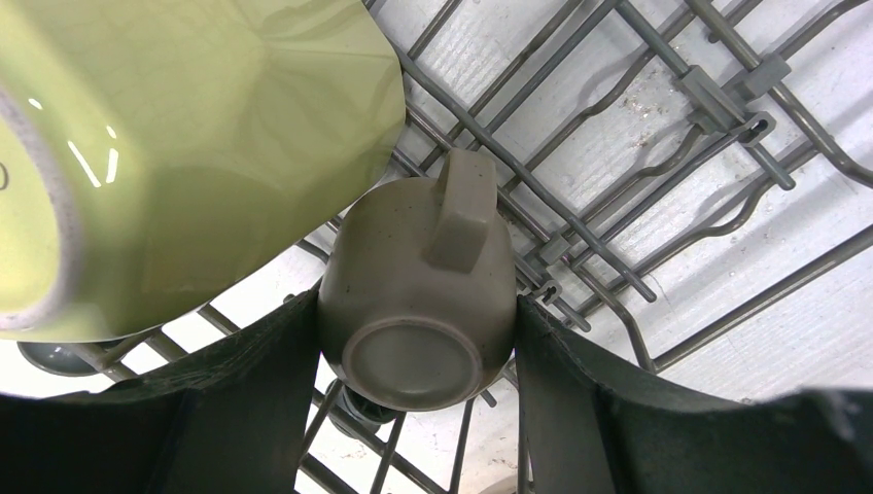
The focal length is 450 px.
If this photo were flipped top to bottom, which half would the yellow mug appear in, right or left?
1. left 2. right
1.

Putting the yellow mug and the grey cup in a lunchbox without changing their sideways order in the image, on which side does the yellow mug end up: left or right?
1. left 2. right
1.

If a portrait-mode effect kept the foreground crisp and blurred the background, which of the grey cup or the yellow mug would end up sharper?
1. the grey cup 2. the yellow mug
2.

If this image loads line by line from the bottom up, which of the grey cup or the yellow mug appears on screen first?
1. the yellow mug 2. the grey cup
2.

